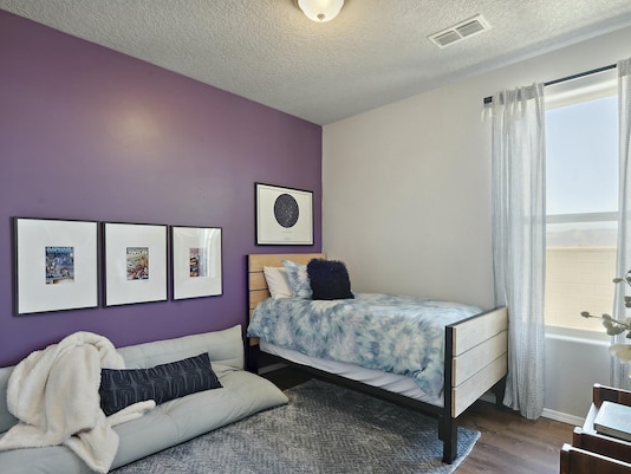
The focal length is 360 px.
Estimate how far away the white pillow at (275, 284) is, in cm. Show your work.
Edge pixels: (272, 266), (281, 298)
Actual size ≈ 31.9 cm
Apparent size = √((281 - 272)² + (298 - 266)²) = 33 px
Depth = focal length × actual size / apparent size = 360 × 31.9 / 33 = 348.0 cm
